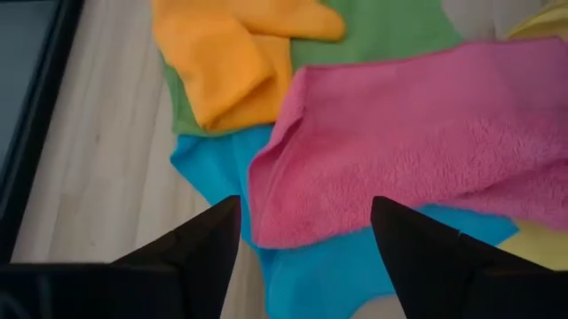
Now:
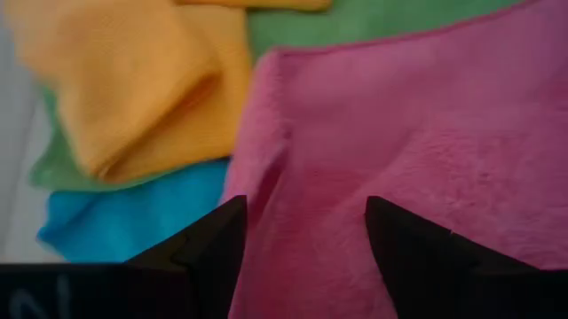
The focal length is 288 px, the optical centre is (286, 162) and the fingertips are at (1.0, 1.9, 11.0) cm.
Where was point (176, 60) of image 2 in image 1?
[251, 67]
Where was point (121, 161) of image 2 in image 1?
[218, 121]
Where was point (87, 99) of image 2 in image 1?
[205, 86]
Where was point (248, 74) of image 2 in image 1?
[289, 77]
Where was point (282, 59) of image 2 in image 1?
[309, 70]
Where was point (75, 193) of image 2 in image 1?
[191, 136]
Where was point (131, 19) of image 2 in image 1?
[228, 42]
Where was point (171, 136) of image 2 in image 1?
[246, 108]
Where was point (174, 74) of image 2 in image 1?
[250, 76]
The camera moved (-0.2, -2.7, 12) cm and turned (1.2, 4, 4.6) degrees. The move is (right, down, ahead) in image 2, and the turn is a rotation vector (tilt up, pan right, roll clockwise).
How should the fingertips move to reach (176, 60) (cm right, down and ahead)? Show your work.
Same point in image 1: (251, 67)
Lens distortion: small
Without the rotation = (251, 67) rotated by (-1.2, -4, -4.6) degrees = (223, 76)
Shift in x = 223 - 176 = 47 px
Pixels from centre = 223 - 286 = -63 px
Depth = (focal length * move right - pixels from centre * move ahead) / shift = (288 * (-0.2) - (-63) * 12) / 47 = (-57.6 - (-756)) / 47 = 698.4 / 47 = 14.9 cm
Right of the camera = (x - centre x) * depth / focal length = (176 - 286) * 14.9 / 288 = -5.7 cm
Down from the camera = (y - centre y) * depth / focal length = (60 - 162) * 14.9 / 288 = -5.3 cm
From the fingertips = (right, down, depth) - fingertips = (-5.7, -5.3, 14.9) - (1.0, 1.9, 11.0) = (-6.7, -7.2, 3.9) cm
Between the fingers? no
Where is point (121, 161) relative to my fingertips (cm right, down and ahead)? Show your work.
Same point in image 1: (218, 121)
Lens distortion: small
Without the rotation = (218, 121) rotated by (-1.2, -4, -4.6) degrees = (194, 133)
Shift in x = 194 - 121 = 73 px
Pixels from centre = 194 - 286 = -92 px
Depth = (focal length * move right - pixels from centre * move ahead) / shift = (288 * (-0.2) - (-92) * 12) / 73 = (-57.6 - (-1104)) / 73 = 1046.4 / 73 = 14.3 cm
Right of the camera = (x - centre x) * depth / focal length = (121 - 286) * 14.3 / 288 = -8.2 cm
Down from the camera = (y - centre y) * depth / focal length = (161 - 162) * 14.3 / 288 = 0.0 cm
From the fingertips = (right, down, depth) - fingertips = (-8.2, 0.0, 14.3) - (1.0, 1.9, 11.0) = (-9.2, -1.9, 3.3) cm
Between the fingers? no
